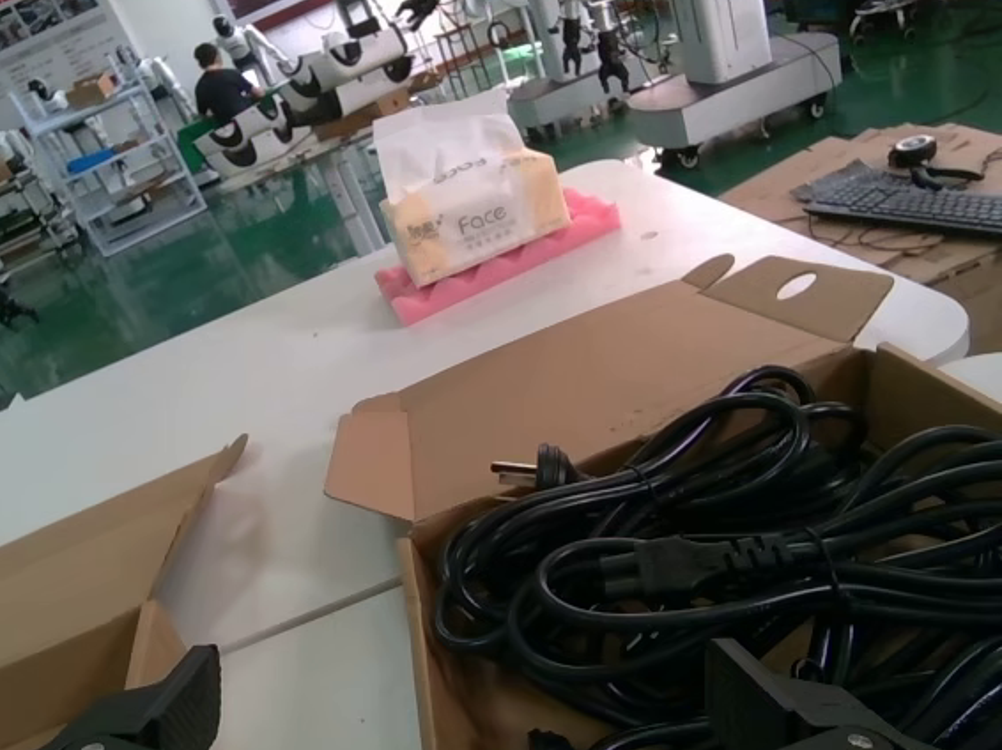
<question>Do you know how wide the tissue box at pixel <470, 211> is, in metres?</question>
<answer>I'd put it at 0.152 m.</answer>
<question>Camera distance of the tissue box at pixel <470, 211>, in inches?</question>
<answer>Around 24.6 in.</answer>
